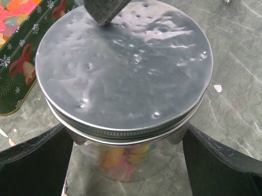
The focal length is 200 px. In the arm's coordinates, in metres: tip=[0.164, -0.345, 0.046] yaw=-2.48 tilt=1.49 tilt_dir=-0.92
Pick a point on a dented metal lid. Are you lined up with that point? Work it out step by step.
Dented metal lid: pixel (126, 69)
Where the gripper would land if lowered straight down: (129, 126)
Error right in the picture: about -0.001 m
Error up in the picture: about -0.008 m, ignoring height (the point only appears above the landing spot because of the viewpoint)
Picture right, in the arm's axes = (cos(yaw), sin(yaw)) = (cos(-2.48), sin(-2.48)) = (-0.789, -0.614)
Picture up, in the arm's axes = (-sin(yaw), cos(yaw)) = (0.614, -0.789)
Move = error right * picture right + error up * picture up = -0.001 * (-0.789, -0.614) + (-0.008) * (0.614, -0.789) = (-0.004, 0.007) m
Goal = tip + move = (0.164, -0.345) + (-0.004, 0.007) = (0.160, -0.338) m
Length of the move = sqrt((-0.004)^2 + 0.007^2) = 0.008 m
Lined up (within 0.02 m)? 0.008 < 0.02, so yes
